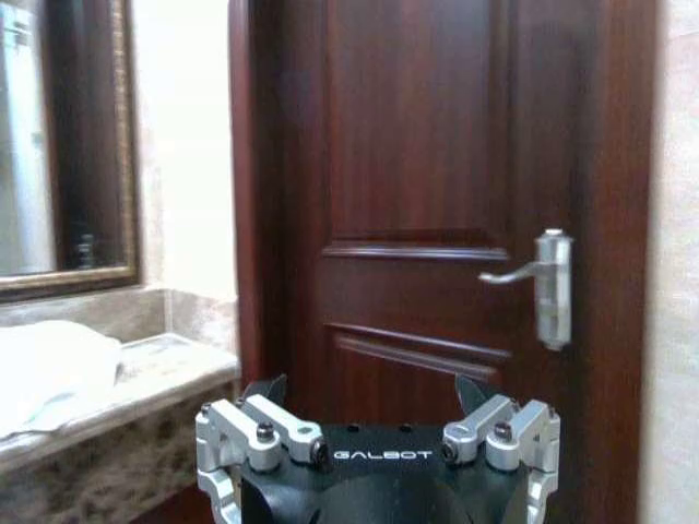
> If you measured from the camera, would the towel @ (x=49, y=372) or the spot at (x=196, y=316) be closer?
towel @ (x=49, y=372)
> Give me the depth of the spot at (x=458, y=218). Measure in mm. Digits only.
625
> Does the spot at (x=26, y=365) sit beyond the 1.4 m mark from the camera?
No.
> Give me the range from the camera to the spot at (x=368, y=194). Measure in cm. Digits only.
73.4
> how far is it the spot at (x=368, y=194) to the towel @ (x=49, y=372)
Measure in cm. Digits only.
65.8
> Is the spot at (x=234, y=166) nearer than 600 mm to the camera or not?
No.
